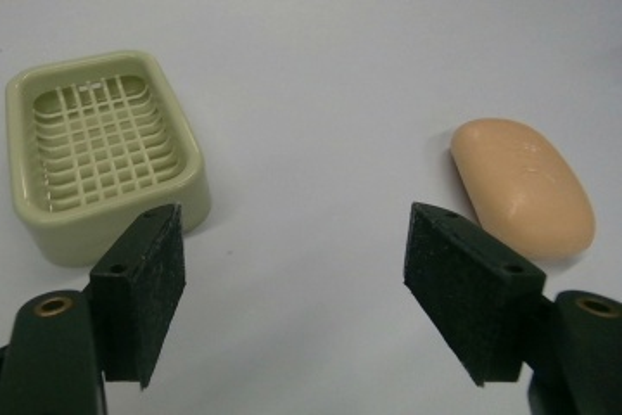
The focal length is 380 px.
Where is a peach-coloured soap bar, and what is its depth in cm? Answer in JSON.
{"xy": [526, 194], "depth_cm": 18.1}
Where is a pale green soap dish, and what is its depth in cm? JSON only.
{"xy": [106, 161], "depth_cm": 19.1}
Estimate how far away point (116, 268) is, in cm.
7.2
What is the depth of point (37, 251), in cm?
17.9
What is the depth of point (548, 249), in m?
0.174
